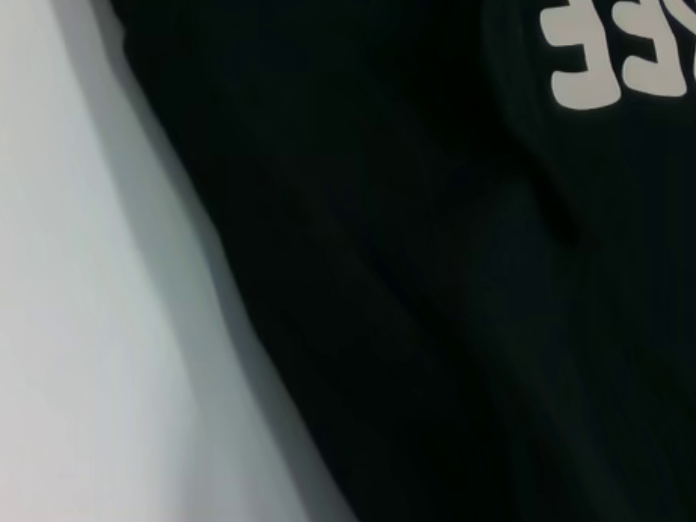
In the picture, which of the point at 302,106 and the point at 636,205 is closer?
the point at 302,106

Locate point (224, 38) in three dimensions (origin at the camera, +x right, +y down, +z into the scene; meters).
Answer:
(-0.030, -0.054, 0.222)

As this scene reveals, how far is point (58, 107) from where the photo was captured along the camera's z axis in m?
0.208

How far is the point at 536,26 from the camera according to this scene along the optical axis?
0.286m

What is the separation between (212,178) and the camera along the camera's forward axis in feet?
0.724

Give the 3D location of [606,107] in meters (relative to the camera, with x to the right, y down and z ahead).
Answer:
(0.083, -0.049, 0.294)

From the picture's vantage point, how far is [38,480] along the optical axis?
182 millimetres

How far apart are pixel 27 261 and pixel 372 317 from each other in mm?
76

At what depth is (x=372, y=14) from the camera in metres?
0.252

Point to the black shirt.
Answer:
(477,317)

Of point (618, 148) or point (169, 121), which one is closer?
point (169, 121)

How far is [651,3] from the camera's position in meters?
0.328

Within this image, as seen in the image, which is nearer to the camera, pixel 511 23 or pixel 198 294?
pixel 198 294

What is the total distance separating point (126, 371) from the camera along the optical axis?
19.7 centimetres

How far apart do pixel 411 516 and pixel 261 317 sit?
2.31 inches

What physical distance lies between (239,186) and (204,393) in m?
0.049

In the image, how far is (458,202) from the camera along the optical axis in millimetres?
242

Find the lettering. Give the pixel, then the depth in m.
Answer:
[663,39], 0.325 m

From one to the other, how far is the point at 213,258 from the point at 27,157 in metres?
0.049
